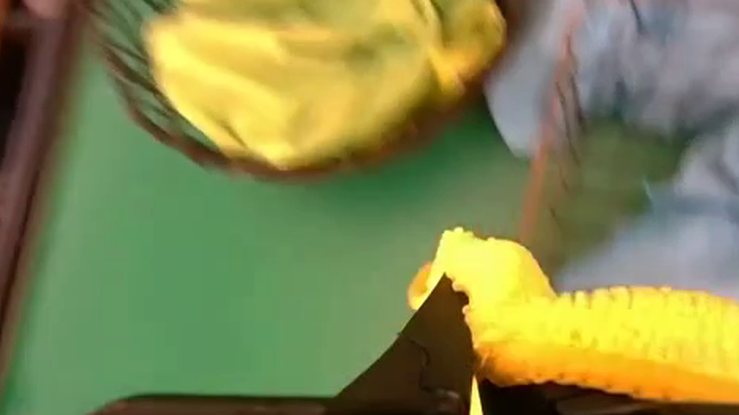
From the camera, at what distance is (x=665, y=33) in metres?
0.318

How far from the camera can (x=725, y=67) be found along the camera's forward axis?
0.314 m

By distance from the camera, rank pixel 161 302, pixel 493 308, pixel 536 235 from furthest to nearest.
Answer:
pixel 161 302 > pixel 536 235 > pixel 493 308

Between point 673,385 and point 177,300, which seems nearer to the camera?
point 673,385

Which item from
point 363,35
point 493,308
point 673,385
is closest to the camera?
point 673,385

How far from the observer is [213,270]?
429mm

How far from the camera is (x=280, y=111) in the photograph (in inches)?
11.95

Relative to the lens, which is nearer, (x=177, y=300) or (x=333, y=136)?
(x=333, y=136)

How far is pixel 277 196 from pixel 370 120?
6.30 inches

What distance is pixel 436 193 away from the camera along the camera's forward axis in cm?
39.1

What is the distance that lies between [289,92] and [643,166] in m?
0.253

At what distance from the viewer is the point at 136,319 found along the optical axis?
0.441 meters

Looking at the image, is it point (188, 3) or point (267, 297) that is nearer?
point (188, 3)

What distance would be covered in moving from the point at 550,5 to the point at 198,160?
0.243m

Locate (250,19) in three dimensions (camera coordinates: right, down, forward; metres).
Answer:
(-0.067, -0.106, 0.293)

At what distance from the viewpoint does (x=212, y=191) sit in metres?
0.442

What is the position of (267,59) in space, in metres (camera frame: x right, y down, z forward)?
(-0.056, -0.082, 0.288)

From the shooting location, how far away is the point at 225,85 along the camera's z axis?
32.0cm

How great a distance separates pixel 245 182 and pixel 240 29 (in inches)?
6.48

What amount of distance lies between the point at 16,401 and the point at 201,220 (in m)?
0.225

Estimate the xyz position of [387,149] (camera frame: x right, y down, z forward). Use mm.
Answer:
(12, -37, 320)

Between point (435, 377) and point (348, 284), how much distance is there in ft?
1.110

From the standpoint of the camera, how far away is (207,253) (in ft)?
1.422
